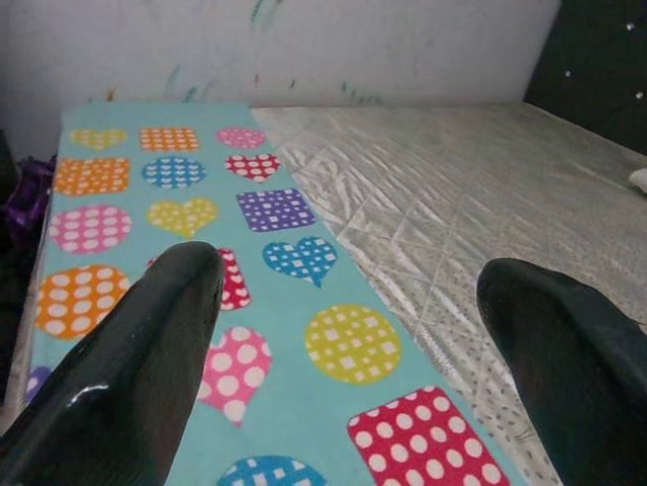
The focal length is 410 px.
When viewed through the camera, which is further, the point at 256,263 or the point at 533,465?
the point at 256,263

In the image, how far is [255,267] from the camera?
66.1 cm

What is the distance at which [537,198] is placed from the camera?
99.3cm

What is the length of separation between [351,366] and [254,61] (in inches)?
39.06

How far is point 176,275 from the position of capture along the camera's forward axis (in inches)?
3.18

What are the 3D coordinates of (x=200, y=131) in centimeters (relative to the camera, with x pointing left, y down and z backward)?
(32.0, -27.7, -102.5)

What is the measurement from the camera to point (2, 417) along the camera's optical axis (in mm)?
434

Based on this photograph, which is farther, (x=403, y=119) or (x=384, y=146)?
(x=403, y=119)

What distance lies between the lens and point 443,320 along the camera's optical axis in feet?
2.03

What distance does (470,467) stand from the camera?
44.1cm

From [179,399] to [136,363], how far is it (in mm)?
20

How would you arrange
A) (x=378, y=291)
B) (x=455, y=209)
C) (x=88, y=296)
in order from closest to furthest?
(x=88, y=296)
(x=378, y=291)
(x=455, y=209)

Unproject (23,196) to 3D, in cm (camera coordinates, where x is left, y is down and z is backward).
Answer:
(69.6, -10.3, -93.3)

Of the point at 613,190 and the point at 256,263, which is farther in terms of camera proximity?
the point at 613,190

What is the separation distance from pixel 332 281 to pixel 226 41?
2.748ft

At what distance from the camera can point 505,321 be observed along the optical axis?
0.298 feet

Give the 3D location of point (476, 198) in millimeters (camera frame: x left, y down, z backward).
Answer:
(-340, -99, -948)

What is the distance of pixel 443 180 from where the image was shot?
100.6 cm

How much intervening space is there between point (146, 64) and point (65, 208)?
1.851ft

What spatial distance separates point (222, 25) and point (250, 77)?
15.5 centimetres

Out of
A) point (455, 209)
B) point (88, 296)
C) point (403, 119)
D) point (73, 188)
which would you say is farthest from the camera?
point (403, 119)

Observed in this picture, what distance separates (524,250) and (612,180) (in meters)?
0.59

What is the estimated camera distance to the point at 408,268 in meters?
0.71
